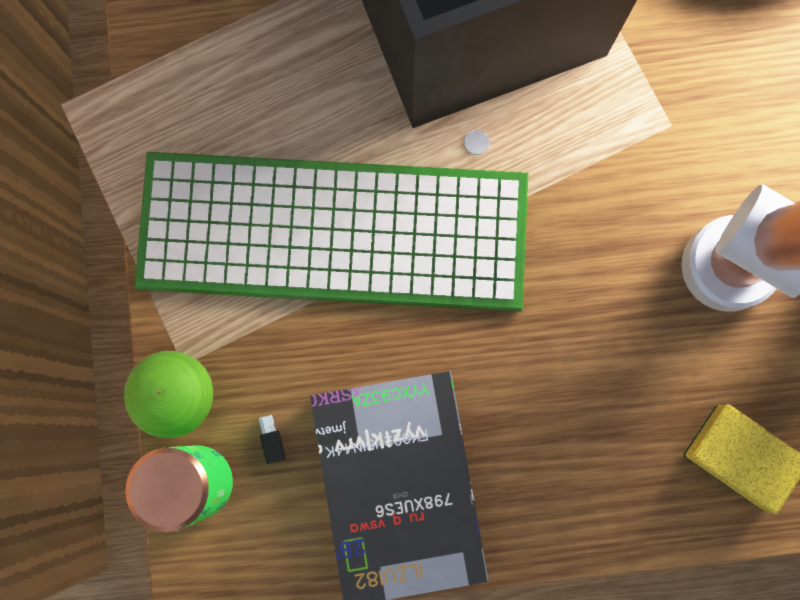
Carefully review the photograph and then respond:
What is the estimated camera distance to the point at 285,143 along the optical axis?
37.74 inches

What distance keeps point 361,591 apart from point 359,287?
0.268m

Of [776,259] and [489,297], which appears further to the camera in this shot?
[489,297]

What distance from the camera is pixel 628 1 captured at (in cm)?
83.8

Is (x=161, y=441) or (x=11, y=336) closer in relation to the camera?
(x=161, y=441)

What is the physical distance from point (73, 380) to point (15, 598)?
0.382m

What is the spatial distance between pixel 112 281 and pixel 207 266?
74.2cm

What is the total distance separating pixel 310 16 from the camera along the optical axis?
97.5 centimetres

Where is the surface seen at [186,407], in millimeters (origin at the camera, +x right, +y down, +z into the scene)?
(-183, 92, 863)

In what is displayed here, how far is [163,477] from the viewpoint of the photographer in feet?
2.619

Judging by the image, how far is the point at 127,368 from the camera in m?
1.594

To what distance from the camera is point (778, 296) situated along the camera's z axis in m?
0.938

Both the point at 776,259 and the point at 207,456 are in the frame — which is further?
the point at 207,456

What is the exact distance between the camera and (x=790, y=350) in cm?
93.1

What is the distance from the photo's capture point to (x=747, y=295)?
2.963 ft

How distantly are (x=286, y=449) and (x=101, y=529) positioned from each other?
748 mm

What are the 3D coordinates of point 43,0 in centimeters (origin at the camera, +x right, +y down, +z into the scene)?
(-54.7, -46.0, 154.9)
